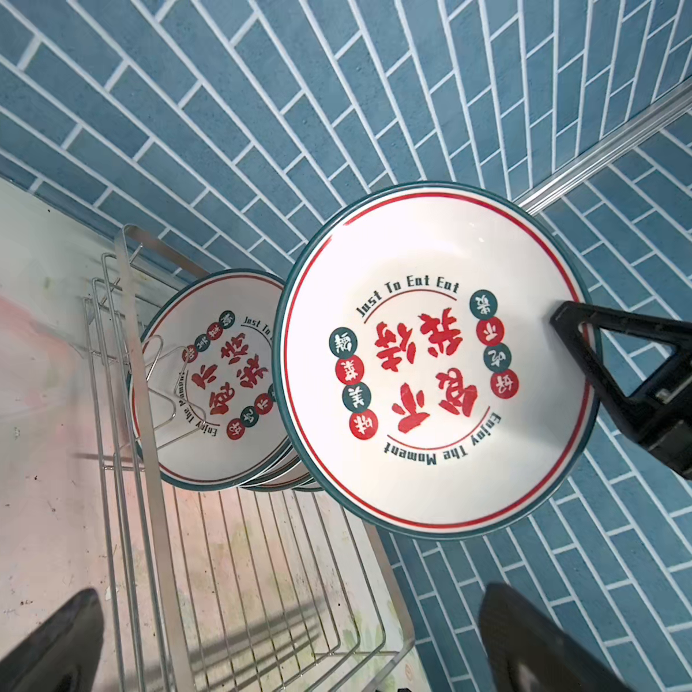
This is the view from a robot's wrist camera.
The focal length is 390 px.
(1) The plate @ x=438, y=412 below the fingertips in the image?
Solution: No.
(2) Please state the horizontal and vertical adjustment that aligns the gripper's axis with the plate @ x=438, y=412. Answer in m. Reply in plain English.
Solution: The sideways and vertical offset from the gripper's axis to the plate @ x=438, y=412 is 0.09 meters to the right and 0.03 meters down.
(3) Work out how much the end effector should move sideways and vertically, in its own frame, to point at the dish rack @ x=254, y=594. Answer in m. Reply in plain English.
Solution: In the tool frame, pointing the fingers straight at the dish rack @ x=254, y=594 calls for a shift of 0.04 meters to the left and 0.29 meters down.
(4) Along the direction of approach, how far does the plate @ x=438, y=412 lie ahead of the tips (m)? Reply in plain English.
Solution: Depth-wise, along the approach, the plate @ x=438, y=412 lies in front of the fingers by 0.14 meters.
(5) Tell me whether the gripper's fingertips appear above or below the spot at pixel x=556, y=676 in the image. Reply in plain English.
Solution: The gripper's fingertips appear above the spot at pixel x=556, y=676 in the image.
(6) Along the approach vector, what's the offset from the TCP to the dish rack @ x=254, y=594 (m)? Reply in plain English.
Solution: The dish rack lies ahead of the gripper tips, along the gripper axis, by 0.21 meters.
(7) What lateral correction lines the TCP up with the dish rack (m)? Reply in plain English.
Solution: The lateral shift required before the jaws line up with the dish rack is 0.04 meters to the left.
